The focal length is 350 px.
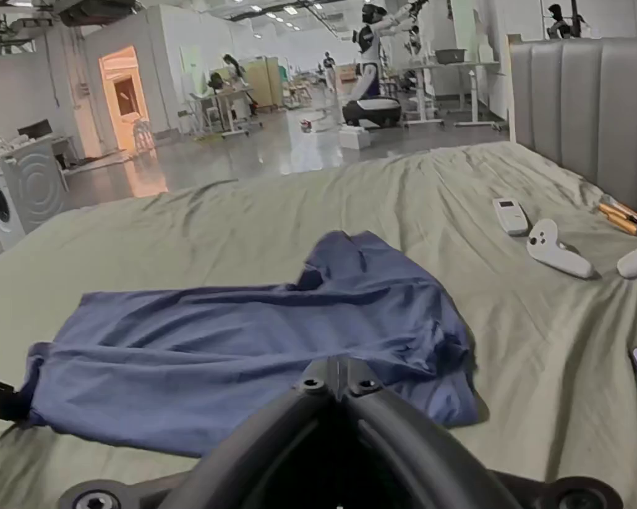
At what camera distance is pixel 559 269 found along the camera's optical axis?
0.452 metres

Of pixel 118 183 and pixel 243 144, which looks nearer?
pixel 118 183

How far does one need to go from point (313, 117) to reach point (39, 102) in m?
6.286

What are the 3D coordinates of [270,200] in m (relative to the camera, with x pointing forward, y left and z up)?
(0.947, 0.132, 0.146)

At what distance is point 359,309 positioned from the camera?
0.483 metres

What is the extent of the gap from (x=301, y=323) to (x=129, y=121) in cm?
797.4

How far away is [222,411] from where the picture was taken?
0.367 meters

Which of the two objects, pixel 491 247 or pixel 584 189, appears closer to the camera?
pixel 491 247

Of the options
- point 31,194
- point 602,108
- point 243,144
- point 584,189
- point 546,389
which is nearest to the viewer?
point 546,389

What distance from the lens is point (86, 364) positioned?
440 millimetres

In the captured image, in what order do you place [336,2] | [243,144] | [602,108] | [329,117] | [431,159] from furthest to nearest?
[336,2] → [329,117] → [243,144] → [431,159] → [602,108]

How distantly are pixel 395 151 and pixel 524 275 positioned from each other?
108.01 inches

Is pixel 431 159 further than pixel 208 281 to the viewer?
Yes

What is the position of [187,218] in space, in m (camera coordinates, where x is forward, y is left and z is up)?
(0.931, 0.366, 0.092)

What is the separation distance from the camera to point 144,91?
6400mm

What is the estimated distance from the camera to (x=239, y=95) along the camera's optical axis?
6.086 metres

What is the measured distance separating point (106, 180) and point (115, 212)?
4248mm

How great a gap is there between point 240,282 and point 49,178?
2832mm

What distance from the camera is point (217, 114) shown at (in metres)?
6.208

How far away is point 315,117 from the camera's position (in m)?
5.464

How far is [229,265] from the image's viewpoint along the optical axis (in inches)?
25.99

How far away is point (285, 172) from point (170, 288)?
259.6 centimetres

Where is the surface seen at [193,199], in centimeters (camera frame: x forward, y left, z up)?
(108.8, 40.9, 17.0)
